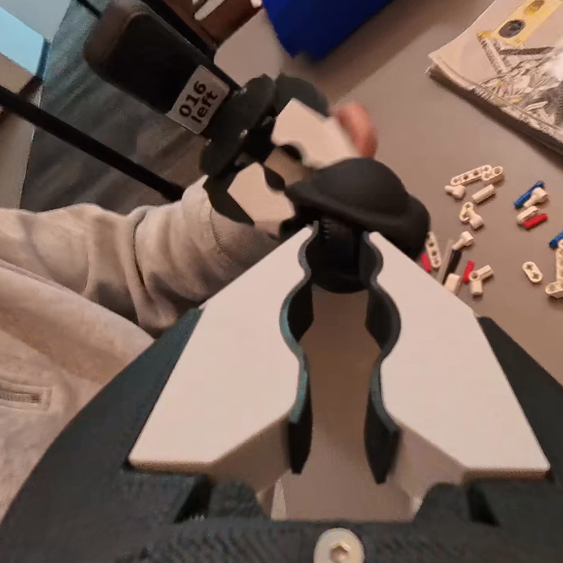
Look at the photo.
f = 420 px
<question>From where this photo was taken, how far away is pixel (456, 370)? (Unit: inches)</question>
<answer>roughly 3.0 inches</answer>
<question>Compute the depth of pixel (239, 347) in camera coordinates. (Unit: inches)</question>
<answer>roughly 3.4 inches</answer>
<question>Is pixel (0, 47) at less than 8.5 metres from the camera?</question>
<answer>yes</answer>
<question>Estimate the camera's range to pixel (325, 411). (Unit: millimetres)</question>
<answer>roughly 330 millimetres</answer>
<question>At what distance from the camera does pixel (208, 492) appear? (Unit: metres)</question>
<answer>roughly 0.066 metres</answer>
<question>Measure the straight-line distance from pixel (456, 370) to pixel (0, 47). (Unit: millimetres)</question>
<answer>roughly 4344 millimetres</answer>
